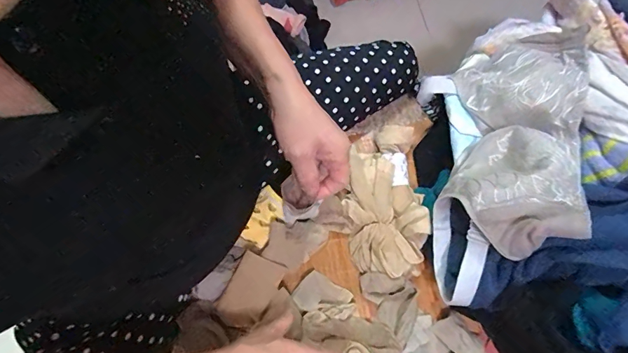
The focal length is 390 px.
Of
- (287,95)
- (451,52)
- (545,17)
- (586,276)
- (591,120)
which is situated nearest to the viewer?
(287,95)

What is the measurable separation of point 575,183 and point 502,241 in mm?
118

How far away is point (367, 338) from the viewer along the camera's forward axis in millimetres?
543

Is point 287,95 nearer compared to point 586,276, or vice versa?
point 287,95

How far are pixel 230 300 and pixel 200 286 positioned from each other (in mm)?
44

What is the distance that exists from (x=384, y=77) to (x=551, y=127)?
0.241 m

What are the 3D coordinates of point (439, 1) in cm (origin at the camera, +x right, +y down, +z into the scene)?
(41.7, -57.9, 128.8)

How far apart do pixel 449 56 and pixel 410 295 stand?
0.986 metres

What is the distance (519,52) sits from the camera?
56.2cm

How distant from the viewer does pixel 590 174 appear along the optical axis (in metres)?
0.492

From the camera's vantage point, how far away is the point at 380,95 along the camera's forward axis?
615mm

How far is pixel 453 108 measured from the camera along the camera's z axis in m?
0.587

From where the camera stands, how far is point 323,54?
0.592 meters

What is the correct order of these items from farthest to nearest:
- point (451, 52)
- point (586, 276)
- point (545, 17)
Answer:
1. point (451, 52)
2. point (545, 17)
3. point (586, 276)

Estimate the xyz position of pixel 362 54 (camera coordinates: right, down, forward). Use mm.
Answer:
(74, -189, 601)

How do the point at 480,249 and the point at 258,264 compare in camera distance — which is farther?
the point at 258,264

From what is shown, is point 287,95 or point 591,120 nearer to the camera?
point 287,95

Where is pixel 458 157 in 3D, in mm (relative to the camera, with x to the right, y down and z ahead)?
(204, -27, 552)

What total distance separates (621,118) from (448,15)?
94.4 cm

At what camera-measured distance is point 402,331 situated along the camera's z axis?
0.546 m

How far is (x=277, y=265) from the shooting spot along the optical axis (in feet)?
1.758

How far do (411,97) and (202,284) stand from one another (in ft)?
1.472

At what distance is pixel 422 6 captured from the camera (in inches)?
50.89
